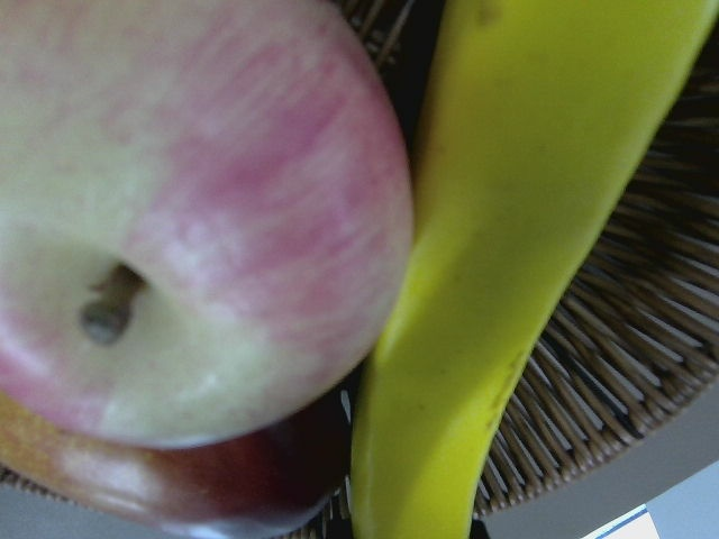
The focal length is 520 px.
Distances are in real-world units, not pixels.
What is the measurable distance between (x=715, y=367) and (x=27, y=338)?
0.495 feet

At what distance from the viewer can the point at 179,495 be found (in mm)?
117

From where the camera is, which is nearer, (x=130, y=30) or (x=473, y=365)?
(x=130, y=30)

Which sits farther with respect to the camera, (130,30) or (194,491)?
(194,491)

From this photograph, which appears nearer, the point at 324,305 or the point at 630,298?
the point at 324,305

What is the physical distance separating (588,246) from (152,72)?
0.083 metres

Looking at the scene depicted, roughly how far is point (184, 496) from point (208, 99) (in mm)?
89

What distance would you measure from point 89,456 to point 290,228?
76 mm

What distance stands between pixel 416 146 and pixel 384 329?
0.037 metres

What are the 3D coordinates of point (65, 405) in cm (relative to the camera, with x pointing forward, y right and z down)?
(9.6, -5.5, 2.6)

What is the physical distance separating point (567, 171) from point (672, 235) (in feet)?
0.187

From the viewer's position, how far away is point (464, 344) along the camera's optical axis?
4.21 inches

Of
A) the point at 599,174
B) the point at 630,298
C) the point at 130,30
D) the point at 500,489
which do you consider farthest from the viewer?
the point at 500,489

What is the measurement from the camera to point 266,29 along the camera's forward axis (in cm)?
7.6

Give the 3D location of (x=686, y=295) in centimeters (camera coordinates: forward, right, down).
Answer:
(13.1, 8.3, 0.7)

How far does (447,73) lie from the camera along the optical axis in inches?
3.45

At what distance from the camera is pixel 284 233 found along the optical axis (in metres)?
0.083

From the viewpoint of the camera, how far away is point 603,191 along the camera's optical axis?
0.095m

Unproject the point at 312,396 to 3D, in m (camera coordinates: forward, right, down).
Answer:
(0.102, -0.009, 0.025)

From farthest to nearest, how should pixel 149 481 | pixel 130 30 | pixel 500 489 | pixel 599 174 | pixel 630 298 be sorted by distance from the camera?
pixel 500 489, pixel 630 298, pixel 149 481, pixel 599 174, pixel 130 30

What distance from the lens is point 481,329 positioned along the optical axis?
0.106 meters

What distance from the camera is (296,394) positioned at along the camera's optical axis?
0.098m

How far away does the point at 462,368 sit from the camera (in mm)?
110
